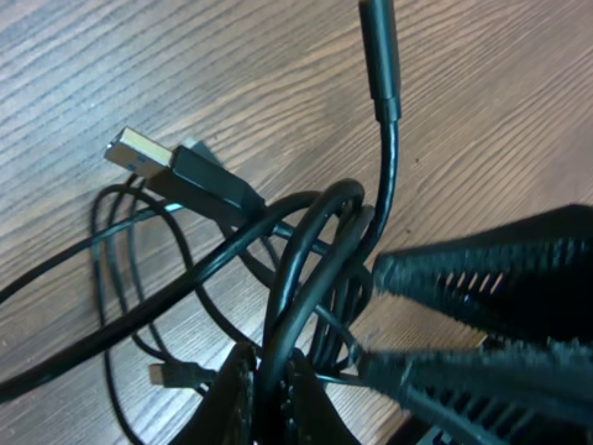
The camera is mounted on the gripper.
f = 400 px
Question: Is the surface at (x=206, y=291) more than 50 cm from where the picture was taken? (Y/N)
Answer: N

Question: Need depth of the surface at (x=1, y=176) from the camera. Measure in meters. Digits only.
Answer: 0.247

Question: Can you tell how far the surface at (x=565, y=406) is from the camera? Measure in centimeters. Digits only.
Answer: 10.6

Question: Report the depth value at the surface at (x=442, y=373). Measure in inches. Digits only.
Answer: 4.8

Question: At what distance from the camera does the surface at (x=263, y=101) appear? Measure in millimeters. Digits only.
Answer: 328

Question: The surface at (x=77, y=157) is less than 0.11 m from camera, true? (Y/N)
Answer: N

